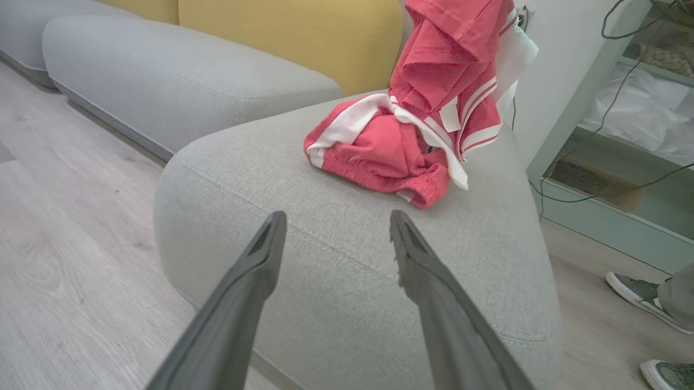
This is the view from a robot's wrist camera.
Of the spot at pixel (97, 130) and the spot at pixel (622, 281), the one nearer the lens is the spot at pixel (622, 281).
The spot at pixel (346, 77) sits 1052 millimetres from the camera.
The estimated depth of the spot at pixel (378, 263) from the camera is 266 millimetres.
The camera's distance to the spot at pixel (421, 220) comes out to 307 millimetres.
From where the picture was taken, the spot at pixel (631, 243) is about 1113 millimetres away.
In this image, the depth of the spot at pixel (307, 31) is roughly 1065 millimetres.
